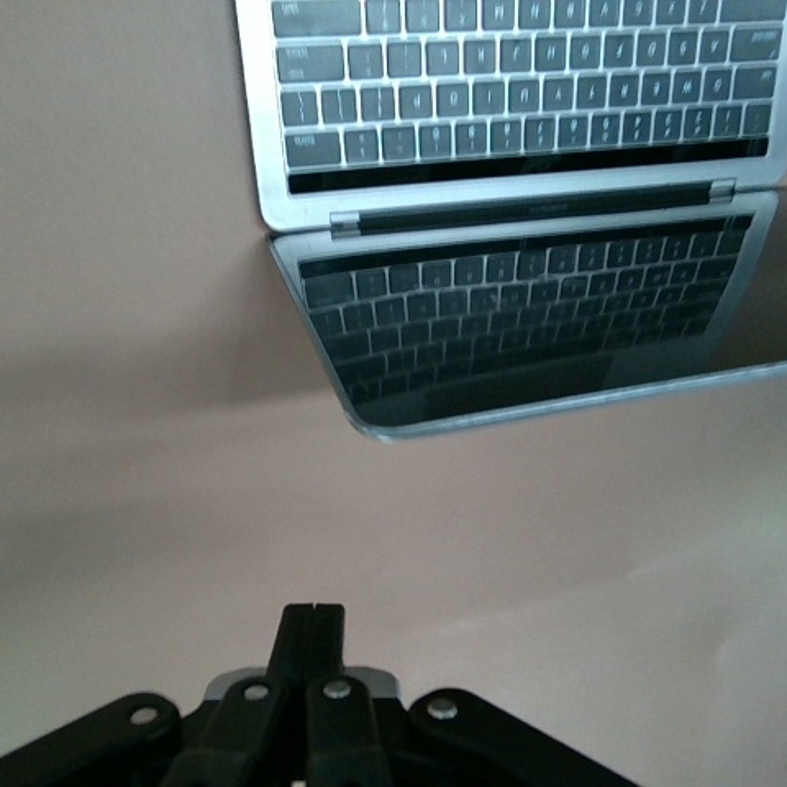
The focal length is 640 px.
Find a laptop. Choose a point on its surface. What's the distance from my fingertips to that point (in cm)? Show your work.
Where the fingertips would meet: at (314, 640), depth ≈ 16.4 cm
Laptop: at (518, 204), depth ≈ 33.5 cm
Forward = object depth - fingertip depth = 33.5 - 16.4 = 17.1 cm
Right of the fingertips ≈ 9.7 cm
Down from the fingertips ≈ -16.6 cm
Total distance = √(forward² + right² + down²) = √(17.1² + 9.7² + (-16.6)²) = 25.7 cm
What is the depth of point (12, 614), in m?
0.35
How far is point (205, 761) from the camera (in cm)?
9.1
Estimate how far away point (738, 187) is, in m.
0.36
